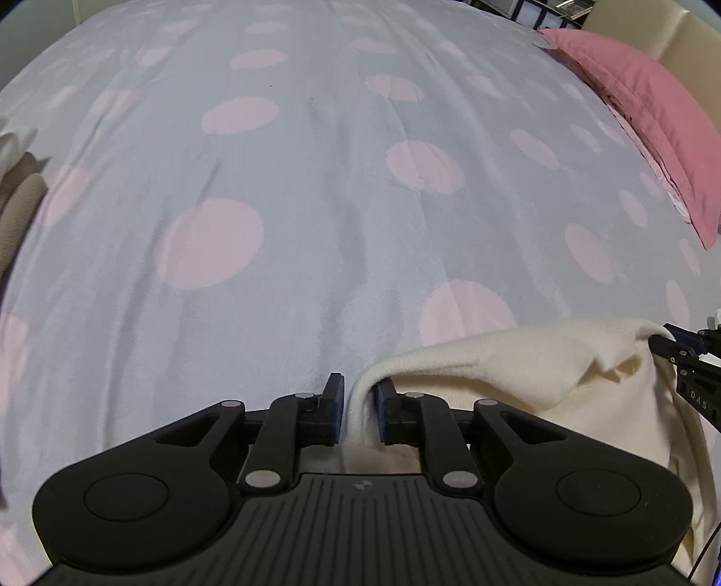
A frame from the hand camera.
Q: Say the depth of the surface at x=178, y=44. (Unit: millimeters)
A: roughly 339 mm
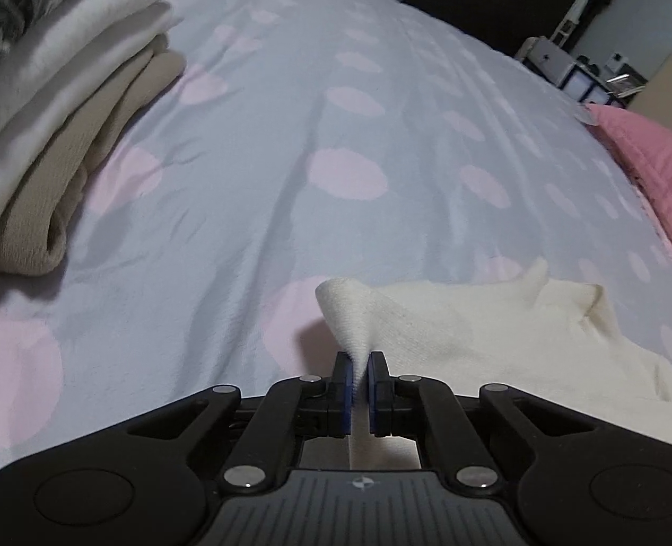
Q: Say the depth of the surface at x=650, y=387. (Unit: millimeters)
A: roughly 302 mm
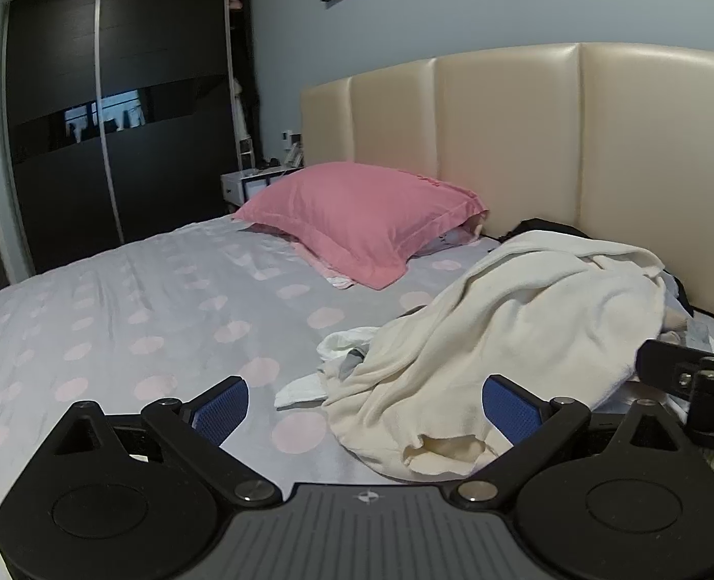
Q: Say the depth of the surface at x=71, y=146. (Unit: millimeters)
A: roughly 1796 mm
